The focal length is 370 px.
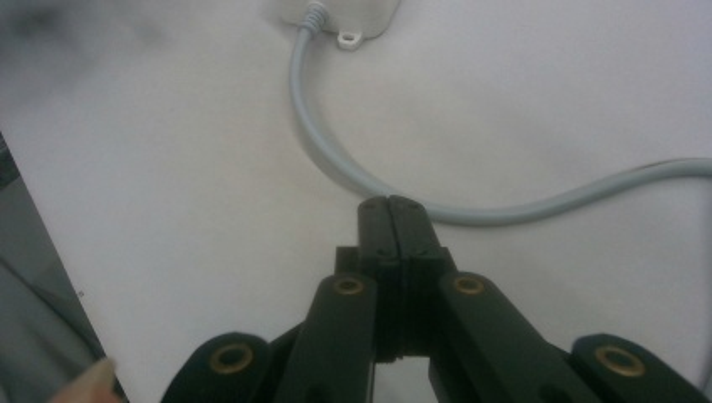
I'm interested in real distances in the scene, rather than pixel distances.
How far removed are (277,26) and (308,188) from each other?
0.114m

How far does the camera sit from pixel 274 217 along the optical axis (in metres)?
0.177

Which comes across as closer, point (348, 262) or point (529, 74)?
point (348, 262)

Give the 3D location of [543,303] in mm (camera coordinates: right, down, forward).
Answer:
(77, 42, 148)

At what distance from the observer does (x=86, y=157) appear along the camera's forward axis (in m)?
0.204

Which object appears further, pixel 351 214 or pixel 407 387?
pixel 351 214

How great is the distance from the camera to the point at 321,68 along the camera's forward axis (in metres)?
0.208

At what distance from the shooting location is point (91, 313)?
0.169 metres

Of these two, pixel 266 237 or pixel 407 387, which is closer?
pixel 407 387

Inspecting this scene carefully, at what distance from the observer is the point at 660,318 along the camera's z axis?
0.141 meters

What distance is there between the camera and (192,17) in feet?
0.777

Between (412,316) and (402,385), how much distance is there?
79 mm

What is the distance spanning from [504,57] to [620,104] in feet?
0.198

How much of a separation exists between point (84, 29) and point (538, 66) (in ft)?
0.941

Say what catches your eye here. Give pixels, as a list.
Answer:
- grey cord (336,160)

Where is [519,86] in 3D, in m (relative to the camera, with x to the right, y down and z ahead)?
(0.085, -0.059, 0.187)

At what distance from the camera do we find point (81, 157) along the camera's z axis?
0.205 metres

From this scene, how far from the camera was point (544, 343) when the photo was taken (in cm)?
5.6
